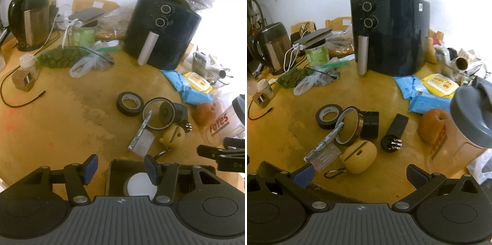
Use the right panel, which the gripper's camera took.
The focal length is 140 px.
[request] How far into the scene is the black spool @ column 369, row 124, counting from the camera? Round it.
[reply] 27 centimetres
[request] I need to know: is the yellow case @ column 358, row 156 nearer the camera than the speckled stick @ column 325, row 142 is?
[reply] Yes
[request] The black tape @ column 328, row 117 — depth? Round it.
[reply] 36 centimetres
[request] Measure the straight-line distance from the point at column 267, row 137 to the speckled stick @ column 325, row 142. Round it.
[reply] 20 centimetres
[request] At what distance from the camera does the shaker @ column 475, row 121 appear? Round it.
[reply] 12 centimetres
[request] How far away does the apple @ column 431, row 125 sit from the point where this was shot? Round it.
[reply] 27 centimetres
